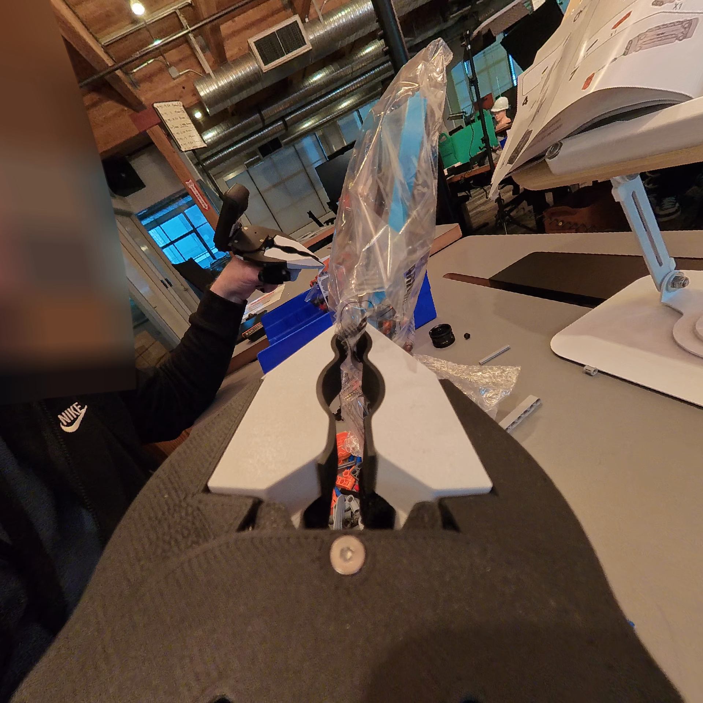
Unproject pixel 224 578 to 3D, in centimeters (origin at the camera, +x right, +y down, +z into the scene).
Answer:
(-2.0, 3.6, 4.7)

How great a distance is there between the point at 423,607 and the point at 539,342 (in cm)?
34.7

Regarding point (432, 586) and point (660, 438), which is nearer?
point (432, 586)

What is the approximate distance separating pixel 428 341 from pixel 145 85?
18.523 ft

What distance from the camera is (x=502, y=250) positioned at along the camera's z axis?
57.7 cm

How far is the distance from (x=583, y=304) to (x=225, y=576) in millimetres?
442

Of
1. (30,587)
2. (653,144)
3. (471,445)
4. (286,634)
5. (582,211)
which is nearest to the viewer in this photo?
(286,634)

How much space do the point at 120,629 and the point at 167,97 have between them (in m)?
5.837

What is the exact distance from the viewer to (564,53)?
233mm

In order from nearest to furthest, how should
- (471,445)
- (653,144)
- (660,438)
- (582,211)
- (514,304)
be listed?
(471,445) < (653,144) < (660,438) < (514,304) < (582,211)

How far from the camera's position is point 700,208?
1.347m

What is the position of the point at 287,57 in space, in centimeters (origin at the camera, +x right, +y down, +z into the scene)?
(-78.1, -357.1, 358.5)

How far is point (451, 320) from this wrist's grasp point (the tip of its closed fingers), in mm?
336

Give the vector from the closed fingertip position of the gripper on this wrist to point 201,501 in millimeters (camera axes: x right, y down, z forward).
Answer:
(-31, 46, -92)

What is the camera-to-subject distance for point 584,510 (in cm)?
18.6

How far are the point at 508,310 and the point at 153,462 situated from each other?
573mm

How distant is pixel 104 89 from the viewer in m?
3.685

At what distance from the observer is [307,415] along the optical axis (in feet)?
0.267

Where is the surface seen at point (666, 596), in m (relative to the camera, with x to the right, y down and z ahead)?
(0.154, 0.119, 0.144)

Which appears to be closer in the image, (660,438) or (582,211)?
(660,438)

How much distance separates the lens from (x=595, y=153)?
0.660 feet

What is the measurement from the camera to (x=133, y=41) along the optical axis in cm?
335.4

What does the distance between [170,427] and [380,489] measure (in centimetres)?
62.5

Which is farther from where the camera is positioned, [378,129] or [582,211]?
[582,211]

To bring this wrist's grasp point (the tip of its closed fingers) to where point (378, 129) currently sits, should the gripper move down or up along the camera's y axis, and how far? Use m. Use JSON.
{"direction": "up", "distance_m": 0.077}

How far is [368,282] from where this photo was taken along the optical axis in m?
0.119

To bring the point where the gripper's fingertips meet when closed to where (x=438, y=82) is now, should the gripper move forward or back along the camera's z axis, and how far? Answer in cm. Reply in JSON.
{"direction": "back", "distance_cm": 3.3}
